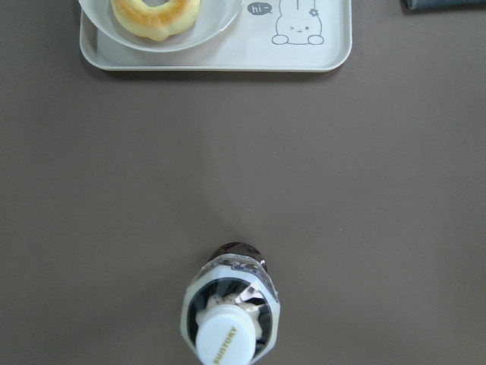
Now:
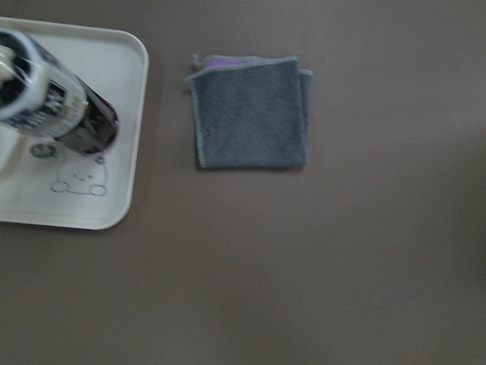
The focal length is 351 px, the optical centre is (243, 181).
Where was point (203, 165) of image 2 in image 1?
[412, 6]
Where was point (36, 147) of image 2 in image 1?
[252, 6]
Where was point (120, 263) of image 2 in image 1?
[344, 104]
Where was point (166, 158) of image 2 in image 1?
[375, 6]
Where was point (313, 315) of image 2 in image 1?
out of view
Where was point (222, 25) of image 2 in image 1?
out of view
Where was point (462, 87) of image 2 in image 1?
out of view
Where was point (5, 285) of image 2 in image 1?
[239, 132]
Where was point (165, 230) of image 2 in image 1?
[383, 71]
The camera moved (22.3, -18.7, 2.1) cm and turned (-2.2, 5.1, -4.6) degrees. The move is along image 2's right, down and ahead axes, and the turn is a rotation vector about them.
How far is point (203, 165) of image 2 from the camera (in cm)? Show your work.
Same point in image 1: (412, 6)
Lens distortion: small
With the camera's turn undone = (412, 6) rotated by (2.2, -5.1, 4.6) degrees = (391, 9)
Parallax in x = 391 − 203 = 188 px
Pixels from centre = 391 − 243 = 148 px
Depth = (focal length × move right − pixels from centre × move ahead) ÷ parallax = (351 × 22.3 − 148 × 2.1) ÷ 188 = (7827.3 − 310.8) ÷ 188 = 7516.5 ÷ 188 = 40.0 cm
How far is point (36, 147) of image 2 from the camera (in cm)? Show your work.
Same point in image 1: (252, 6)
Lens distortion: small
With the camera's turn undone = (252, 6) rotated by (2.2, -5.1, 4.6) degrees = (235, -11)
Parallax in x = 235 − 36 = 199 px
Pixels from centre = 235 − 243 = -8 px
Depth = (focal length × move right − pixels from centre × move ahead) ÷ parallax = (351 × 22.3 − (-8) × 2.1) ÷ 199 = (7827.3 − (-16.8)) ÷ 199 = 7844.1 ÷ 199 = 39.4 cm
